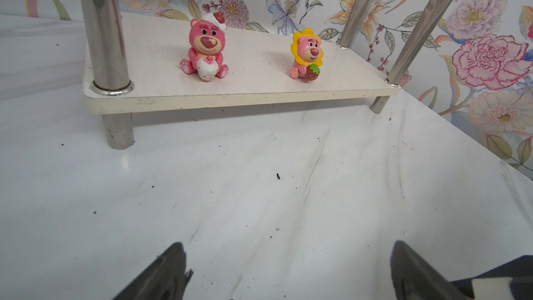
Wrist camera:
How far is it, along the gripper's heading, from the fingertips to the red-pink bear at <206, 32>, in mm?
about 190 millimeters
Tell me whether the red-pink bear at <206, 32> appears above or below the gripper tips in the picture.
above
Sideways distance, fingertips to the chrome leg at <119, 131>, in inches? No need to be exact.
left: 6 inches
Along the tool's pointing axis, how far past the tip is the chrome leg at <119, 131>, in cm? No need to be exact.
about 14 centimeters
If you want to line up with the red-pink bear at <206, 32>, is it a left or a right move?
left
